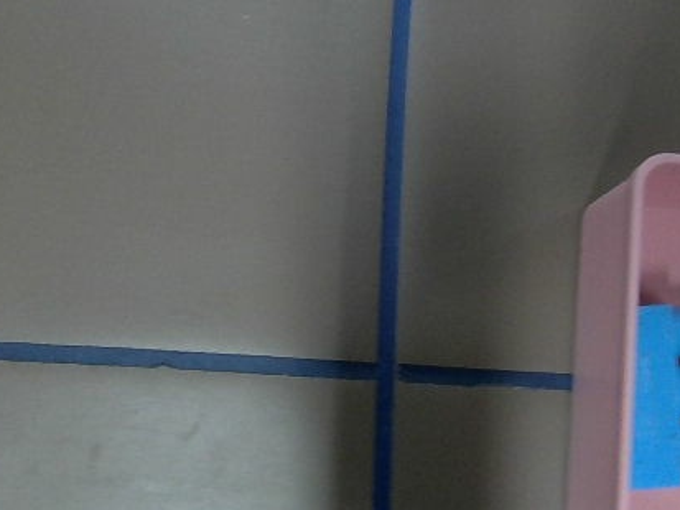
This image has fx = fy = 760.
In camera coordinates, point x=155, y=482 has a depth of 42.3 cm.
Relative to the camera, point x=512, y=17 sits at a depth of 42.4 cm.
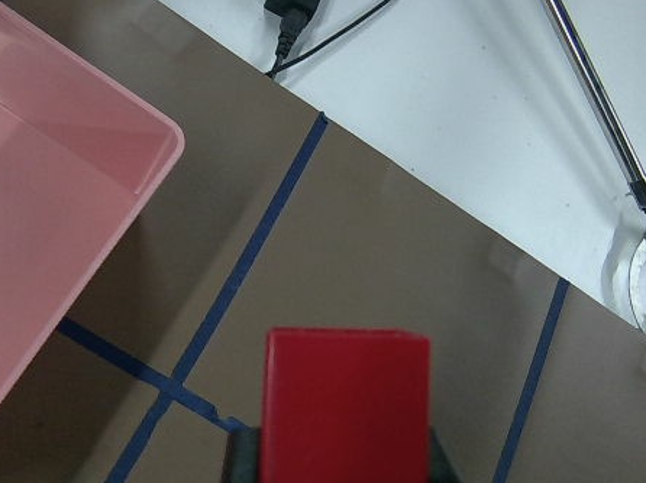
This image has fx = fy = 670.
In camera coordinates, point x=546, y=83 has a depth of 72.4 cm.
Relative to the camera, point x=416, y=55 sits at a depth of 67.1 cm.
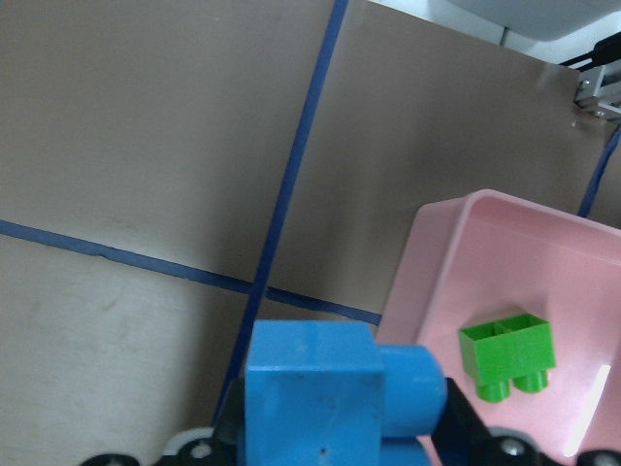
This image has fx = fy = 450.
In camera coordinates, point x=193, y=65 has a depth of 33.7 cm.
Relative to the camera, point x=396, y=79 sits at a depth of 35.3 cm.
